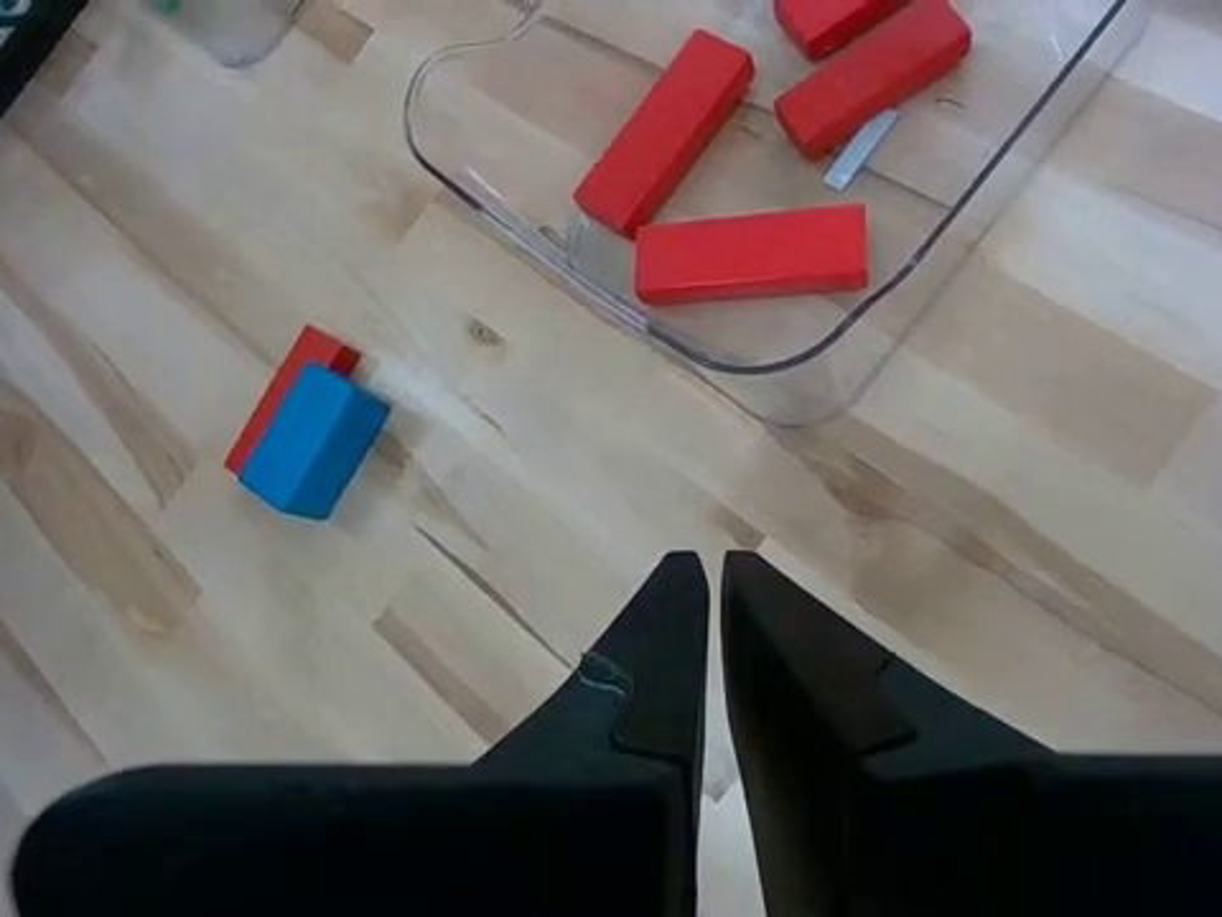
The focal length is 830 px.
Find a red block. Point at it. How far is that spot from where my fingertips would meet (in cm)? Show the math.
Where the fingertips would meet: at (727, 593), depth ≈ 10.9 cm
Red block: at (683, 113), depth ≈ 34.0 cm
Ahead = object depth − fingertip depth = 34.0 − 10.9 = 23.1 cm
Right of the fingertips ≈ 0.4 cm
Down from the fingertips ≈ -15.8 cm
Total distance = √(ahead² + right² + down²) = √(23.1² + 0.4² + (-15.8)²) = 28.0 cm
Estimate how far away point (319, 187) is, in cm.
41.2
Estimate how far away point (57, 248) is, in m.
0.46
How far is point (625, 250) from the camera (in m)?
0.35
